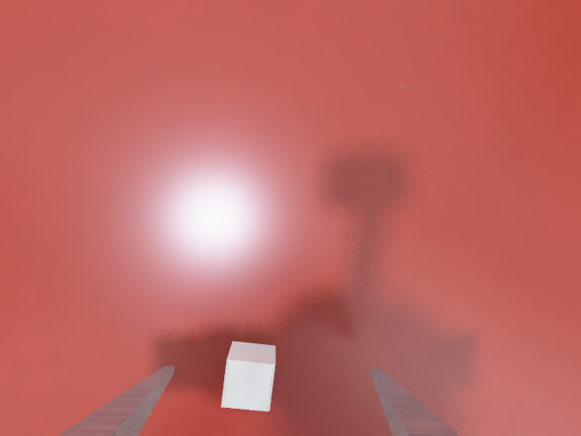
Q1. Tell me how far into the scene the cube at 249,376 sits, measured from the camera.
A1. 0.156 meters

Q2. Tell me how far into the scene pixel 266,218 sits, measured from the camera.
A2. 0.177 meters

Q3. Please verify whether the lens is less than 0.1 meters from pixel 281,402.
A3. No

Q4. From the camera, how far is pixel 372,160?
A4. 0.177 meters

